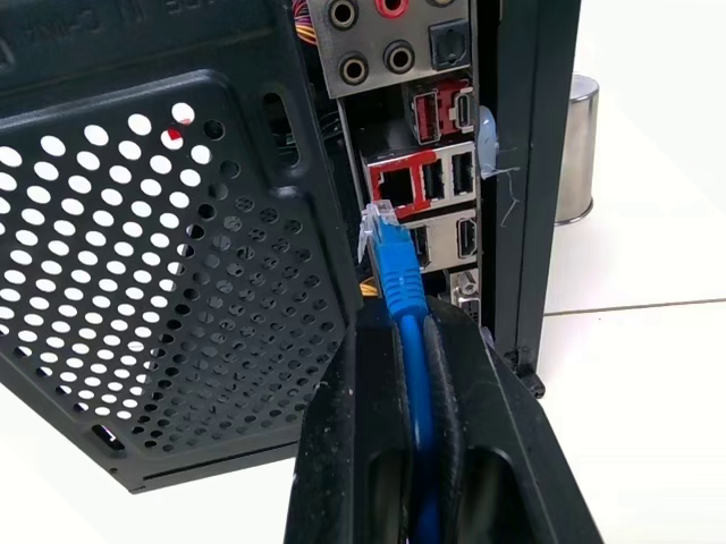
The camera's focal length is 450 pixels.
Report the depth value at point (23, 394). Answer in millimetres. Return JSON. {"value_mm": 151}
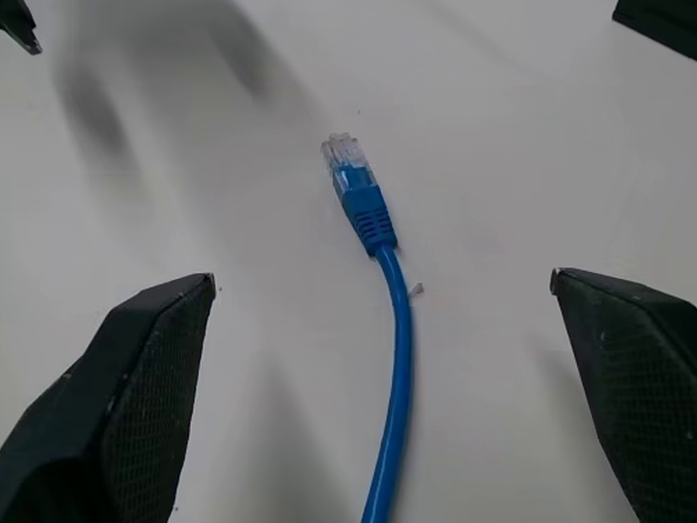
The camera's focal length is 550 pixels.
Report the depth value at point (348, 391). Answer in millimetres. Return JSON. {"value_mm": 137}
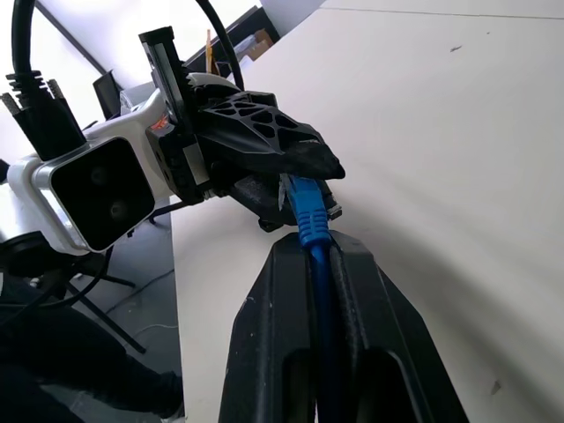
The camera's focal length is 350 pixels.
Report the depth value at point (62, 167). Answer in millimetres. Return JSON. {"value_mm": 135}
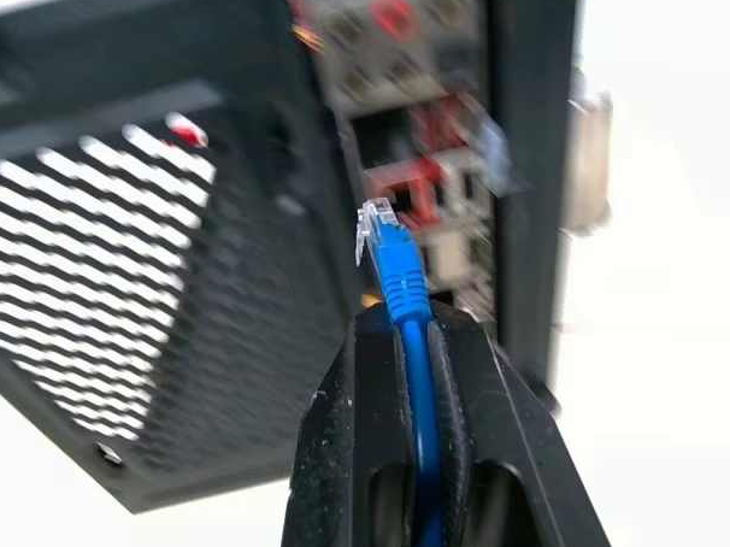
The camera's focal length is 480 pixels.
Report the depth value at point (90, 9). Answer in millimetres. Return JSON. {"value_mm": 94}
